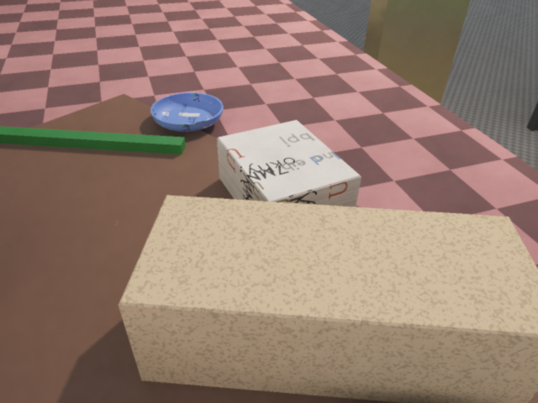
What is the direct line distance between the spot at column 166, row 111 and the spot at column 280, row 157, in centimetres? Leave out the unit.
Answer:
15
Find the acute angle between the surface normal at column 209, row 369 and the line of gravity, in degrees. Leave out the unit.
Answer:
90
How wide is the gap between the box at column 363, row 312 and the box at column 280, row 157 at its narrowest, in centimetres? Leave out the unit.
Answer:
2
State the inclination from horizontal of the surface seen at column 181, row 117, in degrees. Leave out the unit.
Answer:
0
